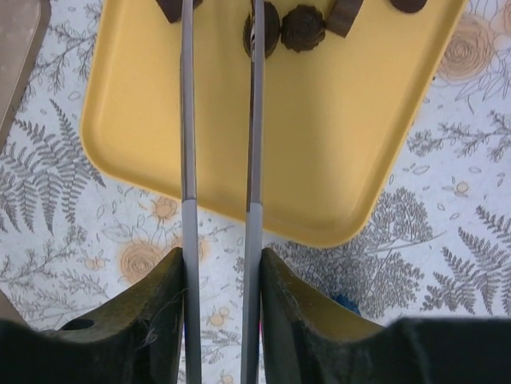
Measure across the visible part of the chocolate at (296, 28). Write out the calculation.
Actual size ≈ 2.7 cm
Edges: (282, 28), (324, 28)
Apparent size = 324 − 282 = 42 px
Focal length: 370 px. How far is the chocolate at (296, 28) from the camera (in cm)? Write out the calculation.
Distance = focal length × actual size / apparent size = 370 × 2.7 / 42 = 23.8 cm
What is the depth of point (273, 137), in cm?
26.7
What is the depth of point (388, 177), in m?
0.252
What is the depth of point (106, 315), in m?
0.081
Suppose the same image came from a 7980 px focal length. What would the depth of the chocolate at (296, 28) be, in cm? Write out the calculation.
Distance = focal length × actual size / apparent size = 7980 × 2.7 / 42 = 513.0 cm
